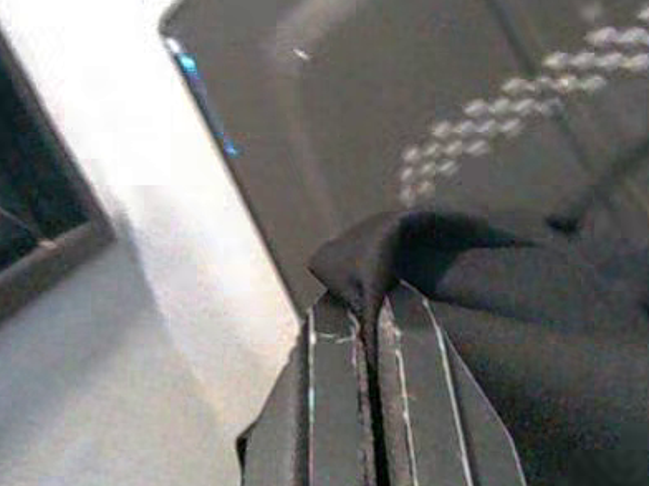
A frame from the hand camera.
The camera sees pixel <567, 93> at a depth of 353 millimetres.
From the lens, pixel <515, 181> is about 368 millimetres away.
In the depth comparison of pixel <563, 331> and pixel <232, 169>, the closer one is pixel <563, 331>.
